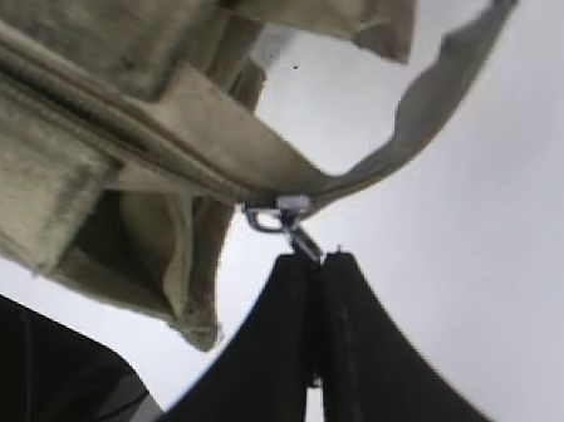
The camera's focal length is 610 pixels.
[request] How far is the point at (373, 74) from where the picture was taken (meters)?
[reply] Roughly 0.290 m.
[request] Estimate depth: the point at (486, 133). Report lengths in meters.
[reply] It's about 0.296 m away.
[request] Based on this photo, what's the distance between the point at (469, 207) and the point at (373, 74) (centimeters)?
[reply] Estimated: 8.5 cm.
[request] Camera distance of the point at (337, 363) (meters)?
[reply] The point at (337, 363) sits about 0.085 m away.
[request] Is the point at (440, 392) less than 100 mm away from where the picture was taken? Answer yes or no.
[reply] Yes
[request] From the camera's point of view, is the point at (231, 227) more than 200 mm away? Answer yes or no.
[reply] Yes
